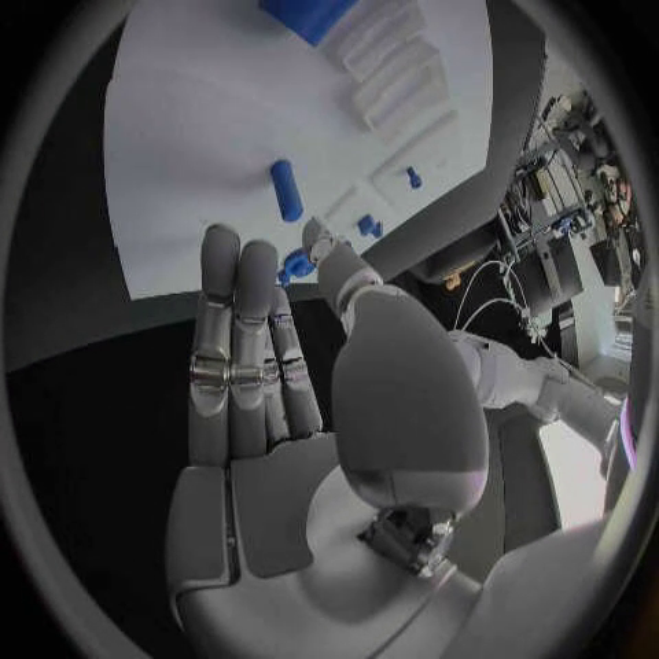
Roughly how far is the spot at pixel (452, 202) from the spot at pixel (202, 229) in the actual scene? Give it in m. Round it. Just about 0.41 m.
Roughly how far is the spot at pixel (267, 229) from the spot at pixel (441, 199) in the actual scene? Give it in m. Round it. Just about 0.30 m.
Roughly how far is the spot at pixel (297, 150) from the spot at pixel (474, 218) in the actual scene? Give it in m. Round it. Just about 0.55 m.
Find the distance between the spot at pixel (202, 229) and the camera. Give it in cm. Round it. Roughly 14 cm.
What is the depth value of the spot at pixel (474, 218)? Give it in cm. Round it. Maybe 39 cm.
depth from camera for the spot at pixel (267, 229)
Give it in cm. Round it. Roughly 19 cm.
